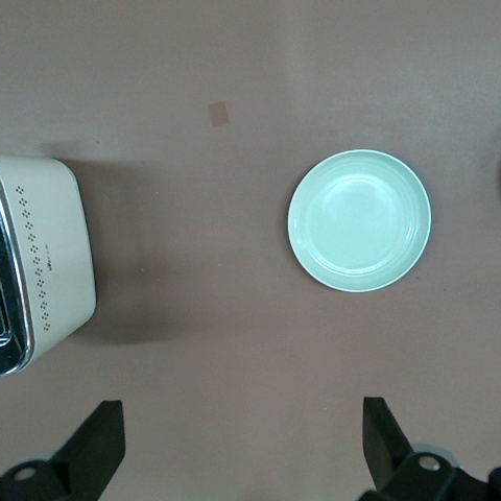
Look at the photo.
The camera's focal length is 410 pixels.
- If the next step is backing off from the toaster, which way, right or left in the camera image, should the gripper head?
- Right.
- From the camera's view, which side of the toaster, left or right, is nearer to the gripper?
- Right.
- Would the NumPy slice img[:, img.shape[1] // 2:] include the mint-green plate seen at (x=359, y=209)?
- Yes.
